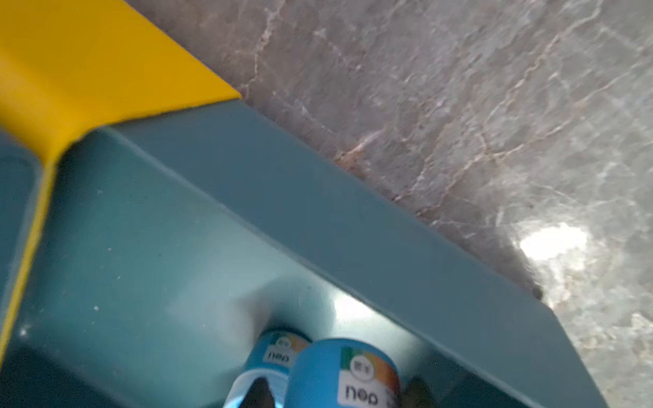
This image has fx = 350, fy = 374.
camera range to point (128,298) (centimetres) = 17
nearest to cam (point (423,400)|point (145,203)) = point (423,400)
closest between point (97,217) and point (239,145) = point (239,145)
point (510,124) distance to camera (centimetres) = 11
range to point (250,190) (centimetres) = 8
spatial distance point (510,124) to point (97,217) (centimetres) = 17
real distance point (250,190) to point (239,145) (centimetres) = 2
